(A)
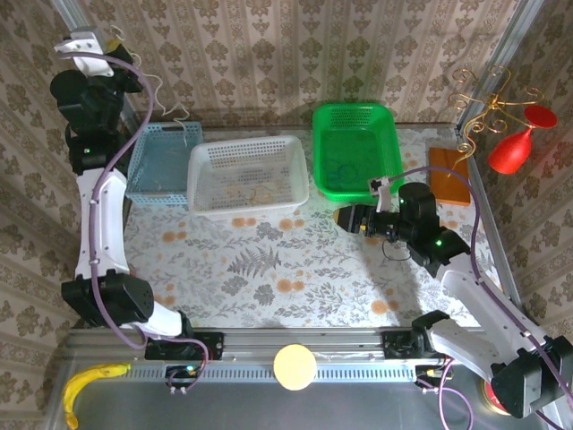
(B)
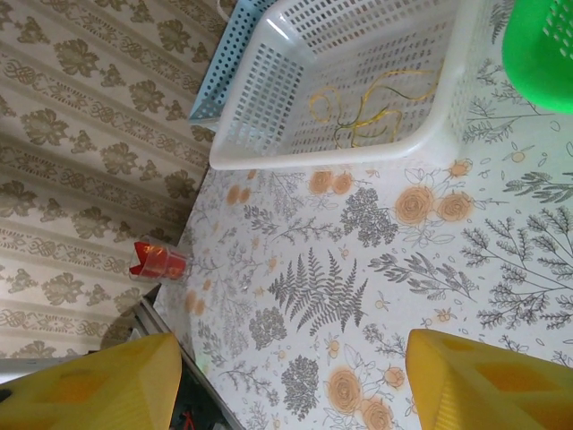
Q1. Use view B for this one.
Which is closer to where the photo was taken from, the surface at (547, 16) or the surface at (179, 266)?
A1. surface at (547, 16)

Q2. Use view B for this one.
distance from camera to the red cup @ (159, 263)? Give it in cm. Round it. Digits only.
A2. 62

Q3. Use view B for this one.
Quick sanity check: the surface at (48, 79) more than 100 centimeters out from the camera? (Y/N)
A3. N

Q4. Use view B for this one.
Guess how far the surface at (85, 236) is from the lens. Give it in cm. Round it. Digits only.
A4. 69

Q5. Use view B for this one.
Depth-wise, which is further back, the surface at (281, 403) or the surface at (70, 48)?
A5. surface at (70, 48)

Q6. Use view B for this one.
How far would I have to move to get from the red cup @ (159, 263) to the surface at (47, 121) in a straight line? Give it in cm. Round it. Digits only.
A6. 33

